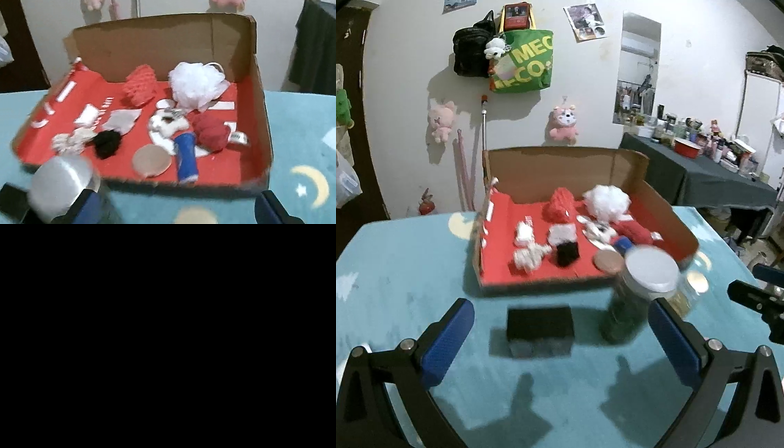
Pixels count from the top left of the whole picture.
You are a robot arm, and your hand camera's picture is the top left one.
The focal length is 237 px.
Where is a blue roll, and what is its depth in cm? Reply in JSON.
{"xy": [186, 156], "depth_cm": 29.7}
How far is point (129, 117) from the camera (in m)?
0.37
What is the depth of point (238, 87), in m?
0.42
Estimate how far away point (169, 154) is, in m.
0.31
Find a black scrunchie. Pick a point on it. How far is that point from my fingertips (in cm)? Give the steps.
Where the fingertips would meet: pixel (177, 195), depth: about 12.9 cm
Black scrunchie: pixel (107, 144), depth: about 31.9 cm
Forward = object depth - fingertip depth = 31.9 - 12.9 = 19.0 cm
Right of the fingertips: about -9.6 cm
Down from the fingertips: about -1.8 cm
Straight-line distance = sqrt(forward^2 + right^2 + down^2) = sqrt(19.0^2 + (-9.6)^2 + (-1.8)^2) = 21.4 cm
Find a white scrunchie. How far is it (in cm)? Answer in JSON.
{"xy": [72, 141], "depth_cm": 33.5}
